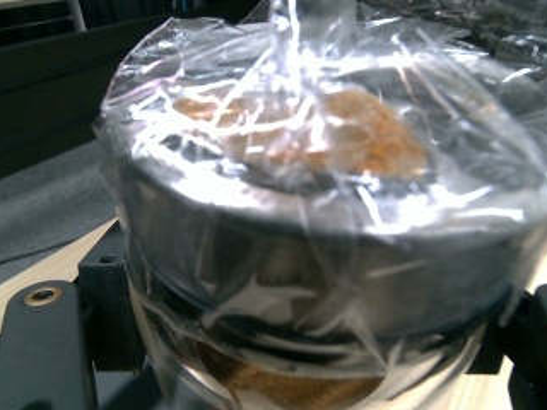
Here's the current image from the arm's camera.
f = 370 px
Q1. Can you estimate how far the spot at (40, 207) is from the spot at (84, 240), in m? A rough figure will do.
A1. 1.23 m

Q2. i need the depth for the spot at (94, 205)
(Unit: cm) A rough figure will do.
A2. 141 cm

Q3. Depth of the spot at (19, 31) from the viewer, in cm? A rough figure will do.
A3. 149 cm

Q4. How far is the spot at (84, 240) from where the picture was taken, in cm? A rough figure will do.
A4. 38 cm

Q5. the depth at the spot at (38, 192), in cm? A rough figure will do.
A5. 147 cm

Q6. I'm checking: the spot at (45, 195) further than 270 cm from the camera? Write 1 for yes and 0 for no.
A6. 0

